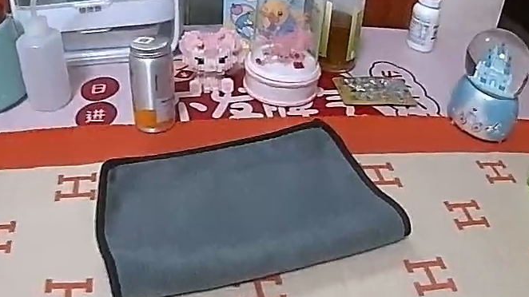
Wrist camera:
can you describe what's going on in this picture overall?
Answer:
a grey-blue cloth with dark edging is spread out on a patterned table covering, with one edge curled over. behind it there's a row of small items, including a silver can, a white bottle, a pink figurine and some globe or dome style ornaments. nothing seems to be holding the cloth right now.
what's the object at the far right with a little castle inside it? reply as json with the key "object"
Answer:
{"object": "snow globe"}
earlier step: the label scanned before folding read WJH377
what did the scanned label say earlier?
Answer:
it said WJH377
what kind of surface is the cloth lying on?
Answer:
it's on a table covered with a cream cloth that has an orange band and orange h shapes.
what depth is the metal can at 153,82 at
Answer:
55.3 centimetres
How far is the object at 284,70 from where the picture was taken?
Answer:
62.7 centimetres
